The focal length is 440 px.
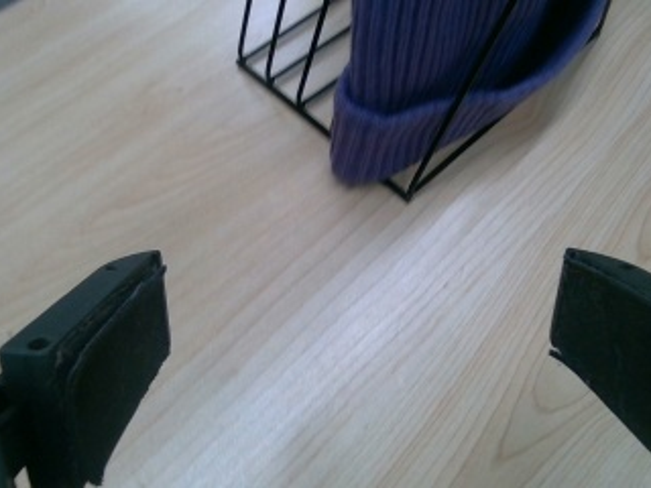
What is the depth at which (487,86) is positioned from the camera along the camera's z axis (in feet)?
0.800

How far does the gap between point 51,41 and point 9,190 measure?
0.447 feet

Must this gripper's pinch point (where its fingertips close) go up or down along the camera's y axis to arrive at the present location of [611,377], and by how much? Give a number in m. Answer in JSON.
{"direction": "down", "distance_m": 0.018}

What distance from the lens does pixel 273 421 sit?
0.202 m

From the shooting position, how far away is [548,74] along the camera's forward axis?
9.03 inches

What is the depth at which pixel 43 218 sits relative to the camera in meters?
0.254

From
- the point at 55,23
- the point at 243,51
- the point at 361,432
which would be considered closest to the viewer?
the point at 361,432

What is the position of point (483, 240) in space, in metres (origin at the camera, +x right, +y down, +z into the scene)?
(0.084, -0.002, 0.237)

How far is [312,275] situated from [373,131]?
79 mm

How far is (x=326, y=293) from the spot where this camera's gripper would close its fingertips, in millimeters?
116

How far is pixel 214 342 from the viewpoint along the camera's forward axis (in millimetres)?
219

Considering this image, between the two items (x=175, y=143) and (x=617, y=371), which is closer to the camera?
(x=617, y=371)

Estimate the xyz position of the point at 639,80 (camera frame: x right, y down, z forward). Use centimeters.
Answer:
(19.8, -10.4, 28.3)

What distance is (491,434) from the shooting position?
195mm

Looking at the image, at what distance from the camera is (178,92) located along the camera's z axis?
296 mm

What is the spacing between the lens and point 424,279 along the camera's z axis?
0.229 m

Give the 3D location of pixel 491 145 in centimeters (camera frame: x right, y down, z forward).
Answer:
(9.8, -5.9, 26.5)

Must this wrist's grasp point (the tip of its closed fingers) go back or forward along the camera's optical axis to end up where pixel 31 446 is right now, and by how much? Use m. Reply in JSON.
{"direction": "back", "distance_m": 0.053}

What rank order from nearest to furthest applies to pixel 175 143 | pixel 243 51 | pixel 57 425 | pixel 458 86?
pixel 57 425, pixel 458 86, pixel 175 143, pixel 243 51

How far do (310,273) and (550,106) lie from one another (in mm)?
183

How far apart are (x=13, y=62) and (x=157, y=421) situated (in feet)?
0.953

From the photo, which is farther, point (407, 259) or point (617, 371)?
point (407, 259)

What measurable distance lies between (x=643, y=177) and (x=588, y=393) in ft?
0.426

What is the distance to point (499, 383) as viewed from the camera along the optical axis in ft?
0.671

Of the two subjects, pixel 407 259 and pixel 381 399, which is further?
pixel 407 259

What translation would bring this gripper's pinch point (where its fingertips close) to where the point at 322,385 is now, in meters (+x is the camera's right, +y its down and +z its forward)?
(-0.008, 0.059, 0.094)

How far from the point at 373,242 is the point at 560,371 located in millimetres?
107
